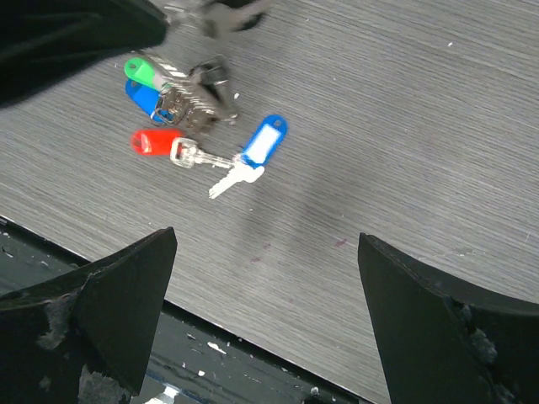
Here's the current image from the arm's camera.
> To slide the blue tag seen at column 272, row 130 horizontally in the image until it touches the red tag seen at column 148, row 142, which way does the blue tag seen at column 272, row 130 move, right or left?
left
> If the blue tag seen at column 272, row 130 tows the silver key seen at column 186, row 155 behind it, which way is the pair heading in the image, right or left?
right
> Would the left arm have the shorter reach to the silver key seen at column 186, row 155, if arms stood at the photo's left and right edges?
yes
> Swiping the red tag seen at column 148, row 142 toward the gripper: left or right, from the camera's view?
right
